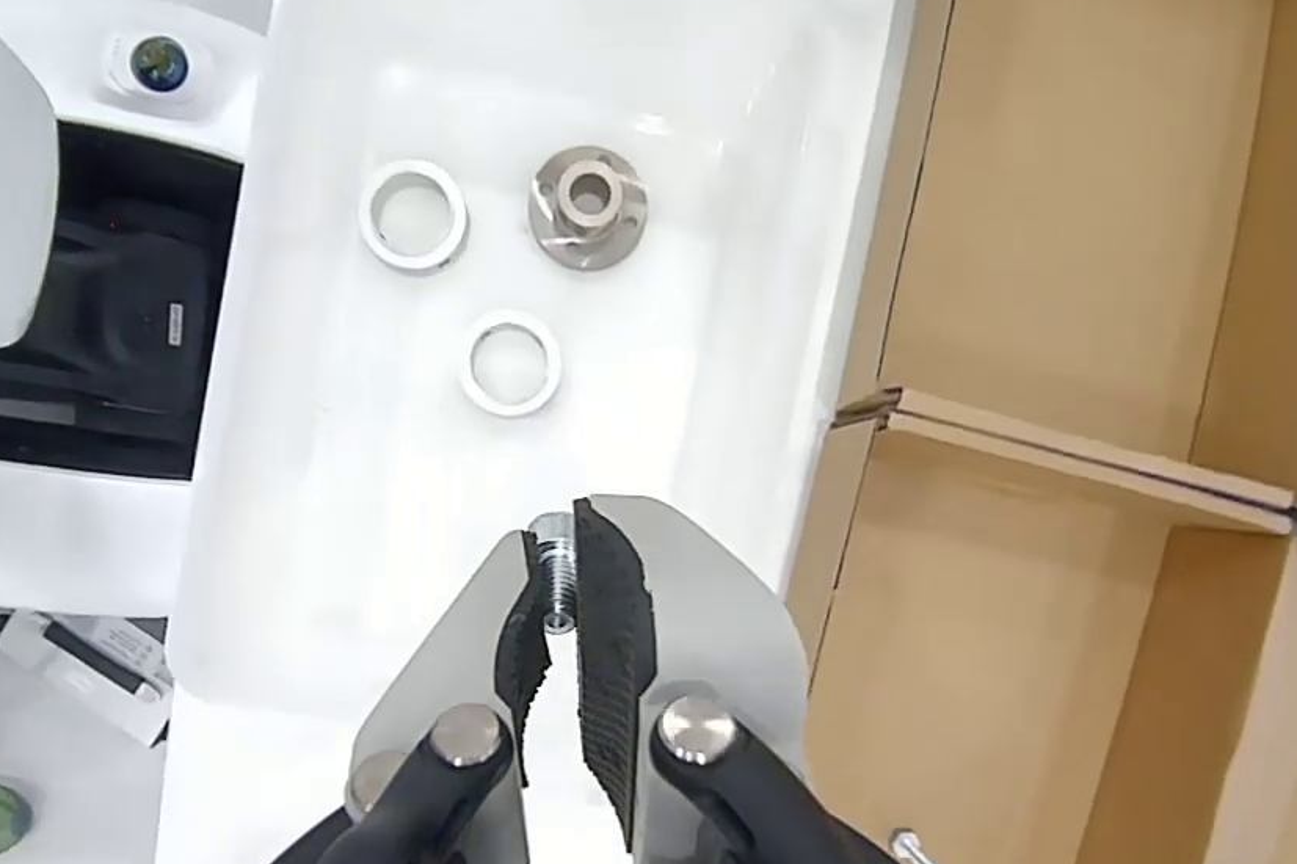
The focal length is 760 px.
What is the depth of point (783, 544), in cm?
38.5
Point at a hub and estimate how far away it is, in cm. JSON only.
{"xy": [592, 209], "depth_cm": 35.2}
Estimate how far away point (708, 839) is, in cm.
8.5
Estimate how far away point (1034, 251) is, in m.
0.380
